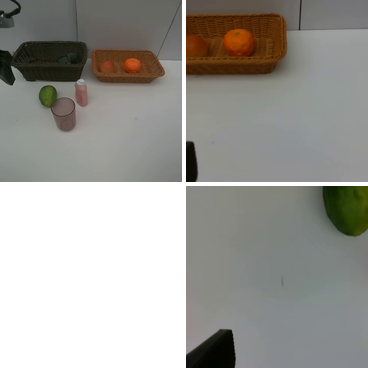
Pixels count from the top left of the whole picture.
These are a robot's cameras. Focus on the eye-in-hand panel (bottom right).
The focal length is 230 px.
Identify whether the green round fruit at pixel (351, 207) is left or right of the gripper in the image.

Right, no doubt.

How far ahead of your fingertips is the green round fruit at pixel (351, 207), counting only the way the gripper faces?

14.6 centimetres.

